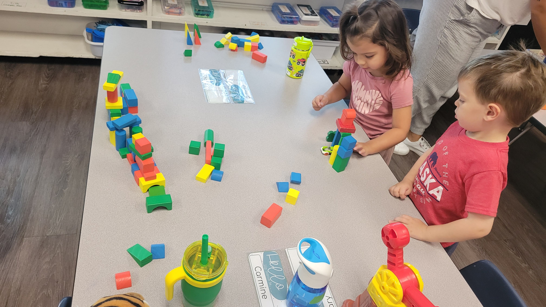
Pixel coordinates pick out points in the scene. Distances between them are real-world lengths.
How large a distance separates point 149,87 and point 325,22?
6.05 ft

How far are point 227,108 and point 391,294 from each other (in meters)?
0.79

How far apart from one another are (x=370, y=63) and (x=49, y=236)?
1.36 m

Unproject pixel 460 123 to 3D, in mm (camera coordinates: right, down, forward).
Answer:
(449, -71, 892)

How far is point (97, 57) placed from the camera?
242cm

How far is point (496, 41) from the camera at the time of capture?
2.86 meters

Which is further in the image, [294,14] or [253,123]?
[294,14]

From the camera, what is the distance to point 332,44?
2.76 m

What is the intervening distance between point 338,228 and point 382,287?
274 millimetres

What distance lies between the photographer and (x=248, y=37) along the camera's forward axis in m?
1.59

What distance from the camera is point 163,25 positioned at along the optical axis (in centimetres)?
262

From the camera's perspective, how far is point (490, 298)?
0.87 metres

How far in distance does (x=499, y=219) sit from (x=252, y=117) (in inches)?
61.3

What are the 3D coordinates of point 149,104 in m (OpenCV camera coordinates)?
(-0.37, -0.15, 1.12)

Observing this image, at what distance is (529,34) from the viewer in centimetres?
296

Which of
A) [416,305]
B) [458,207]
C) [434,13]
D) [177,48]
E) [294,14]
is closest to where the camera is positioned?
[416,305]

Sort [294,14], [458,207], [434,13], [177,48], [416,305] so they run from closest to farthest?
[416,305]
[458,207]
[177,48]
[434,13]
[294,14]

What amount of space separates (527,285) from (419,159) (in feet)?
3.35

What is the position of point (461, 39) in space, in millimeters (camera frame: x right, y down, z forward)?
(902, -549, 1781)

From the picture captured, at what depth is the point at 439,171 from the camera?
3.17 feet

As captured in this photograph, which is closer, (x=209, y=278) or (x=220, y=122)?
(x=209, y=278)

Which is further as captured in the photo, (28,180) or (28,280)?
(28,180)

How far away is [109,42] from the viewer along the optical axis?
55.2 inches
